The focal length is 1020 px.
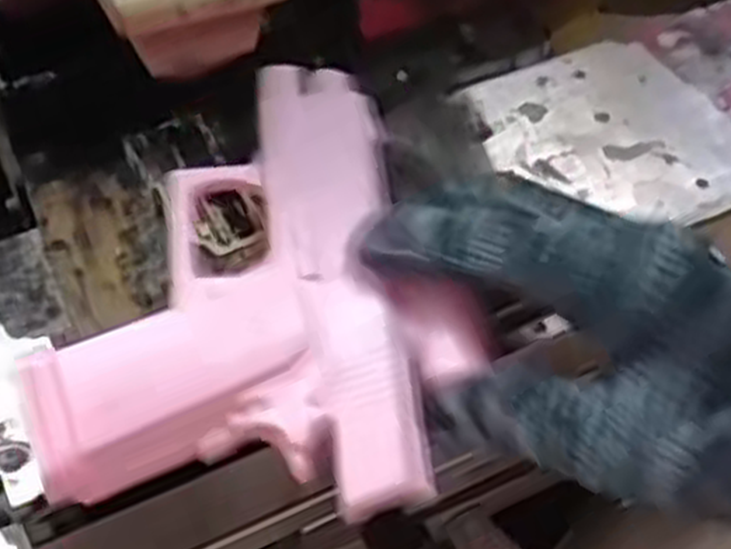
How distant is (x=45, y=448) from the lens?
26.4 centimetres

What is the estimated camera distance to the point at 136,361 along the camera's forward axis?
276 millimetres

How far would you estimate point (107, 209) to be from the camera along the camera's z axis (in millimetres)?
357

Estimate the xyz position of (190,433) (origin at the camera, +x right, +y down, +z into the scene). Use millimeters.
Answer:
(-47, 43, 273)

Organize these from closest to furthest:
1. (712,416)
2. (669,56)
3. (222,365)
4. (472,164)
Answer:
(712,416) → (222,365) → (472,164) → (669,56)

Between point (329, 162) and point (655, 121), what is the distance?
6.43 inches

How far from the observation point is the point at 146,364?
0.908 ft

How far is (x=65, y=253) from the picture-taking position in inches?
13.54

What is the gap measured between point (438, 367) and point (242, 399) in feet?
0.184

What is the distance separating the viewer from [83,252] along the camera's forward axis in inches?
13.52

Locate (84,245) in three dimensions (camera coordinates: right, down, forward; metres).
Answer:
(-0.096, -0.010, 0.346)

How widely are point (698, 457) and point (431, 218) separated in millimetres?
91

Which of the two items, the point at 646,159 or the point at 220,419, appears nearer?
the point at 220,419

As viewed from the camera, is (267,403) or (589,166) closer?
(267,403)

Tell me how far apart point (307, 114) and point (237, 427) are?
0.108 m

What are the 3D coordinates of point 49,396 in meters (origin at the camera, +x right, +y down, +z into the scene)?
(-0.084, 0.033, 0.270)

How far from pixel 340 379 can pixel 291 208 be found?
5.7 cm

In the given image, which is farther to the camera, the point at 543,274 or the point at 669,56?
the point at 669,56

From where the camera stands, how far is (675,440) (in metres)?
0.254

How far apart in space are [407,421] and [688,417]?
0.238 ft

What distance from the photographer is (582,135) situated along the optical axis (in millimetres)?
409

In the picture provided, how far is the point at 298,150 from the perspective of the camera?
0.320 metres

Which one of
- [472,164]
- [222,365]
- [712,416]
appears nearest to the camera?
[712,416]
